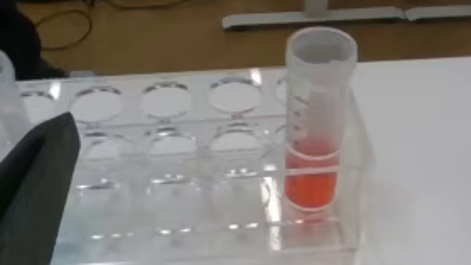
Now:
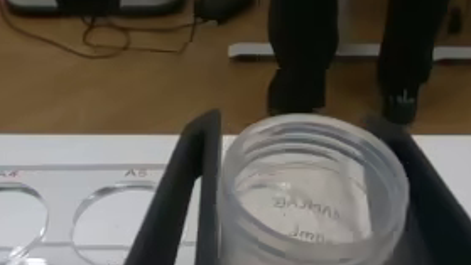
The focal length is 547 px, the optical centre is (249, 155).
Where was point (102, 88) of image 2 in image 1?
[108, 64]
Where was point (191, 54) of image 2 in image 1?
[188, 28]
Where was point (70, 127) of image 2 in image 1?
hidden
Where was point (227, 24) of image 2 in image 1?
out of view
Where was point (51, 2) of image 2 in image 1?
out of view
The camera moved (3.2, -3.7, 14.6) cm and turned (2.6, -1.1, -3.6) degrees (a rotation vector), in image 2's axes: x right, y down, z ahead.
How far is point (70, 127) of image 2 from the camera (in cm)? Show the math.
Same point in image 1: hidden, so can't triangulate
Depth ≈ 136.9 cm
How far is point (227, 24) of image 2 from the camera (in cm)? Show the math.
Same point in image 1: out of view, so can't triangulate
Depth ≈ 175.7 cm
